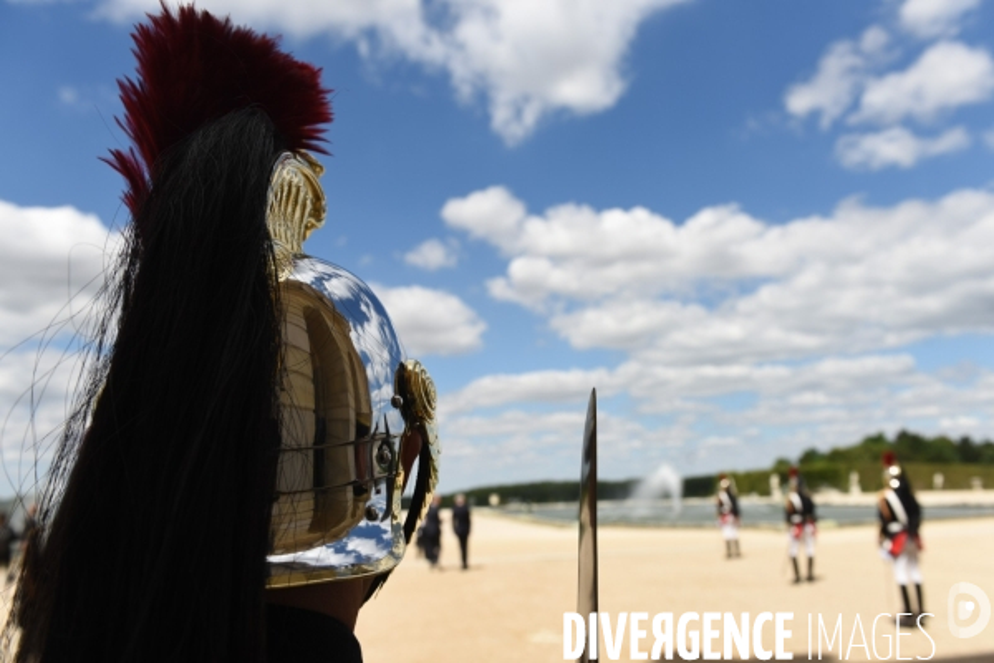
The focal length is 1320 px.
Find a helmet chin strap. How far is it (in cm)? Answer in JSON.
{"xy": [411, 511], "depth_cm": 110.0}
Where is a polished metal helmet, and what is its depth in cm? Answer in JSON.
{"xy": [340, 408], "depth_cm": 94.2}
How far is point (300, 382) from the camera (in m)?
0.904
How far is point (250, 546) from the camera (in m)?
0.810
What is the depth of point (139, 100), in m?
1.009
